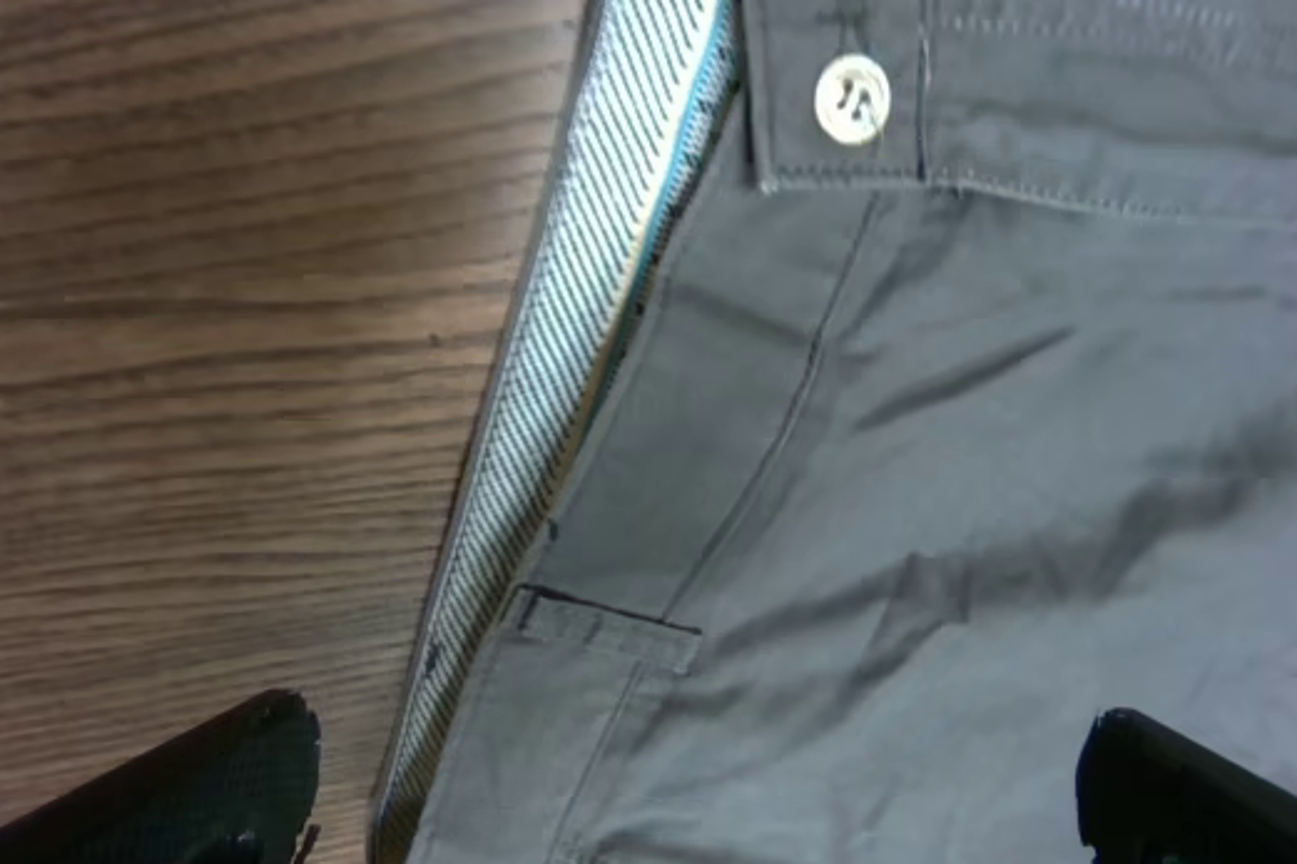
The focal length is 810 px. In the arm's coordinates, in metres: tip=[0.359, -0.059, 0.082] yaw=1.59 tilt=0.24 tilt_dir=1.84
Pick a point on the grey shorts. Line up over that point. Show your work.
Grey shorts: pixel (1036, 464)
Where the gripper would land: (610, 465)
Gap right in the image ≈ 0.100 m
Gap up in the image ≈ -0.008 m
Image right, in the arm's axes = (cos(yaw), sin(yaw)) = (cos(1.59), sin(1.59)) = (-0.019, 1.000)
Image up, in the arm's axes = (-sin(yaw), cos(yaw)) = (-1.000, -0.019)
Move = gap right * image right + gap up * image up = 0.100 * (-0.019, 1.000) + (-0.008) * (-1.000, -0.019) = (0.006, 0.100) m
Goal = tip + move = (0.359, -0.059) + (0.006, 0.100) = (0.365, 0.041) m
Distance to move = sqrt(0.006^2 + 0.100^2) = 0.100 m
Lined up to begin with (within 0.02 m)? 0.100 >= 0.02, so no
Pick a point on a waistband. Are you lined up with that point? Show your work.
Waistband: pixel (1258, 113)
Where the gripper would land: (610, 465)
Gap right in the image ≈ 0.142 m
Gap up in the image ≈ 0.069 m
Image right, in the arm's axes = (cos(yaw), sin(yaw)) = (cos(1.59), sin(1.59)) = (-0.019, 1.000)
Image up, in the arm's axes = (-sin(yaw), cos(yaw)) = (-1.000, -0.019)
Move = gap right * image right + gap up * image up = 0.142 * (-0.019, 1.000) + 0.069 * (-1.000, -0.019) = (-0.072, 0.141) m
Goal = tip + move = (0.359, -0.059) + (-0.072, 0.141) = (0.287, 0.082) m
Distance to move = sqrt((-0.072)^2 + 0.141^2) = 0.158 m
Lined up (within 0.02 m)? 0.158 >= 0.02, so no
